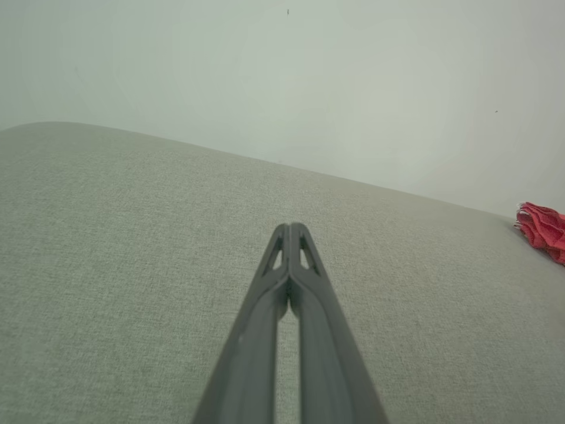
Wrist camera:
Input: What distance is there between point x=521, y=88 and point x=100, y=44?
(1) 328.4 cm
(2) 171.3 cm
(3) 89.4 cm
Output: (3) 89.4 cm
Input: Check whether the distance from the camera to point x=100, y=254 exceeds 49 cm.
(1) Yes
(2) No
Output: (2) No
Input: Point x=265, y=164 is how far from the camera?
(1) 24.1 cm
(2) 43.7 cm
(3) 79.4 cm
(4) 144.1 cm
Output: (2) 43.7 cm
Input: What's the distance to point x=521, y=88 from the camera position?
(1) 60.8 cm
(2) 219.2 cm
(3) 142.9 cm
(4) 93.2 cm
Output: (1) 60.8 cm
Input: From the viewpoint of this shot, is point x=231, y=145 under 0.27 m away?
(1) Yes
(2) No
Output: (2) No
